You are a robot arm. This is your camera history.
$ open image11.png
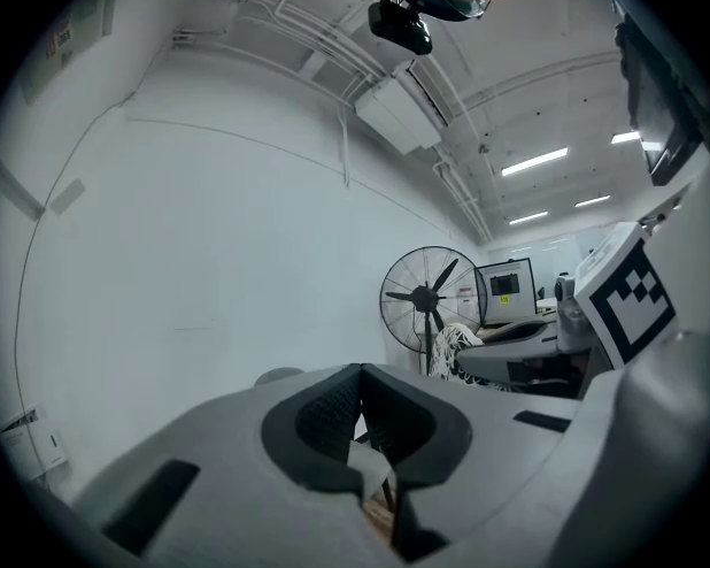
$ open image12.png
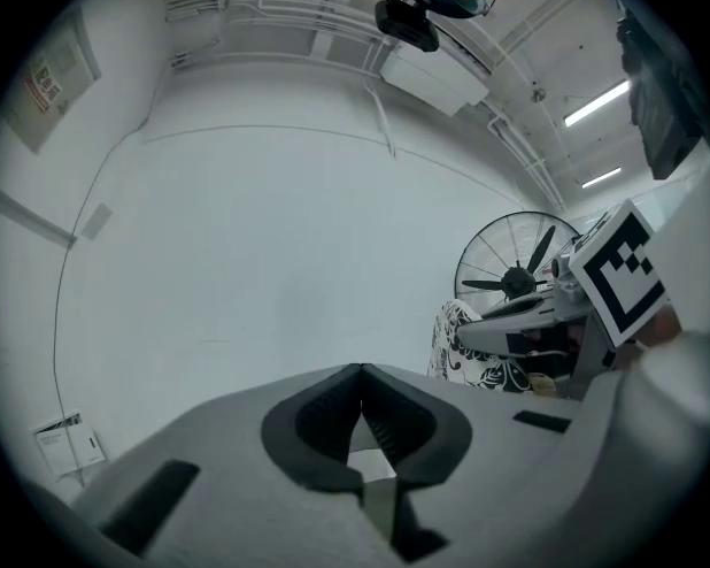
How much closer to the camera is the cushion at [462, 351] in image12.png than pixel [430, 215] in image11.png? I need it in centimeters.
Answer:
239.4
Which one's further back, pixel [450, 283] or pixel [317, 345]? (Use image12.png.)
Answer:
pixel [450, 283]
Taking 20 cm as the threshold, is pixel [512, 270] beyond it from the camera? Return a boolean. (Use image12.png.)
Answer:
true
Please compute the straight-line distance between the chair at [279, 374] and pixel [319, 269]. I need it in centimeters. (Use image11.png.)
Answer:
63.8
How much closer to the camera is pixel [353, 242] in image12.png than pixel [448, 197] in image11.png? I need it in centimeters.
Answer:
274.1
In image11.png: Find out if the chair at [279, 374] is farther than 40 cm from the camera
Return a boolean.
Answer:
true
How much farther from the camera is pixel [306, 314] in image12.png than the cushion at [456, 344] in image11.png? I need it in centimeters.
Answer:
51.1
